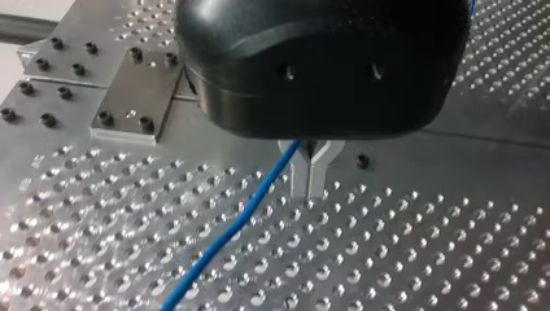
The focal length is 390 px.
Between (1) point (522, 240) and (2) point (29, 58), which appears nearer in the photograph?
(1) point (522, 240)

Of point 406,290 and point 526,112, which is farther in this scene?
point 526,112

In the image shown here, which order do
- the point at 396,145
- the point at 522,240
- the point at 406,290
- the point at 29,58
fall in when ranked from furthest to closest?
the point at 29,58 > the point at 396,145 > the point at 522,240 > the point at 406,290

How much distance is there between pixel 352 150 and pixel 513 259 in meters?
0.14

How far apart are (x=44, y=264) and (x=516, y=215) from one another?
12.84 inches

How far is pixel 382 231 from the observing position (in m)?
0.28

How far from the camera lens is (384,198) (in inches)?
11.57

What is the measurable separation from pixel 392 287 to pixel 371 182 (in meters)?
0.08

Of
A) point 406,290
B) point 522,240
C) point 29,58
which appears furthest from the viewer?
point 29,58

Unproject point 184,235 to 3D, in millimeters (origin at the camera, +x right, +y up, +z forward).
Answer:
(-62, -44, 256)

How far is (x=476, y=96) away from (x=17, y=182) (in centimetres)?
39.2

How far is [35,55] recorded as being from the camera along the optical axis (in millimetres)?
339

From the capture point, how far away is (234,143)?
1.013 feet

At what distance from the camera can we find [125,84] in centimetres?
32.6

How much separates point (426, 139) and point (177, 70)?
0.22 meters

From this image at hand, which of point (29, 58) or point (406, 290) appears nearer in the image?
point (406, 290)

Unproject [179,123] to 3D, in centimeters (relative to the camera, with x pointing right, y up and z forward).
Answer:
(-8.0, 3.5, 31.4)

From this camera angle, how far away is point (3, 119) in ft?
0.97

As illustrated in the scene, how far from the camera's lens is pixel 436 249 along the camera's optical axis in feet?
0.90

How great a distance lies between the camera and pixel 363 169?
1.015 feet

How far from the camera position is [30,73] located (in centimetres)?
32.5

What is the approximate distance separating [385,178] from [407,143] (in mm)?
46

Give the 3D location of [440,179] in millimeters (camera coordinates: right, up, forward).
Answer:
(127, -9, 313)
